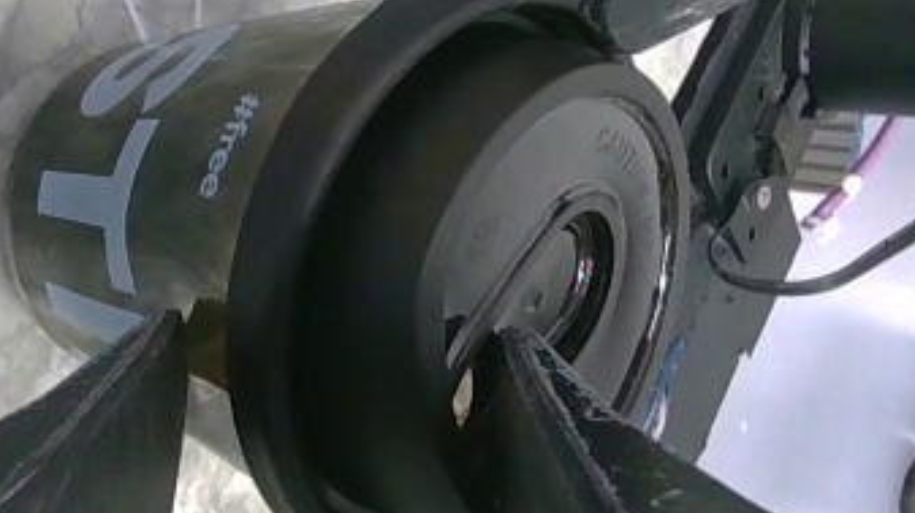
Q: Tell me how far the end effector's fingertips are from the lid at (449, 302).
A) 47 mm B) 26 mm
A: B) 26 mm
